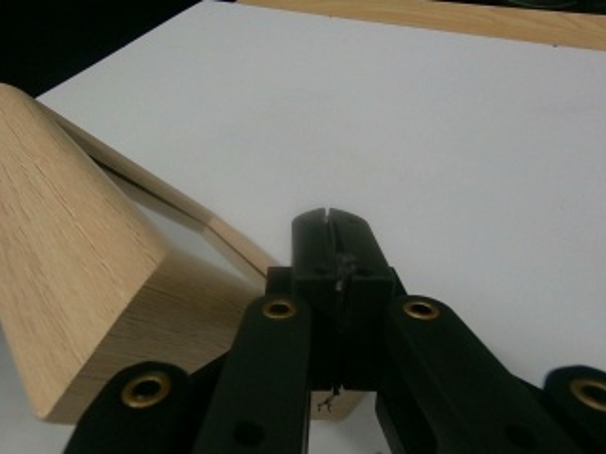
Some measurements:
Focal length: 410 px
1. So how far is the surface at x=504, y=174 from the surface at x=423, y=311?
17.6 centimeters.
2. Nearer to camera: the surface at x=504, y=174, or the surface at x=372, y=29?
The surface at x=504, y=174.
3. the surface at x=127, y=106 vs the surface at x=239, y=218, which is further away
The surface at x=127, y=106.
4. Depth reading at the surface at x=273, y=34?
39.8 centimeters.
5. How far off is the surface at x=447, y=297 from whoever took this picture?
18.1 centimeters.
